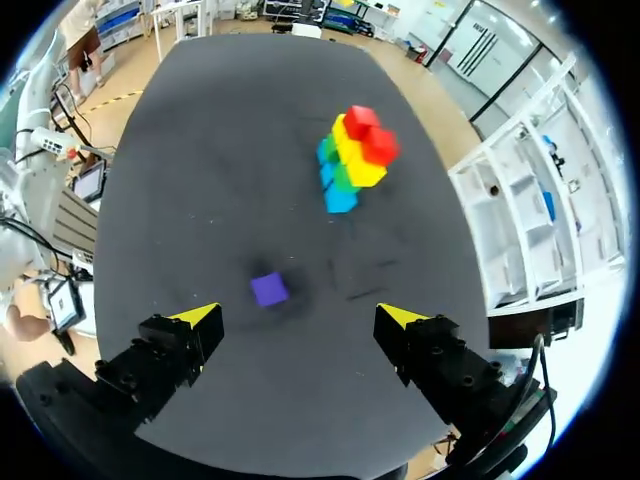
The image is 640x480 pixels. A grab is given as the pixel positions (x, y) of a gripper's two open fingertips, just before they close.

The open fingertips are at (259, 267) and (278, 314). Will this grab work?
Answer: Yes

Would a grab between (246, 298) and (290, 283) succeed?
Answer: Yes

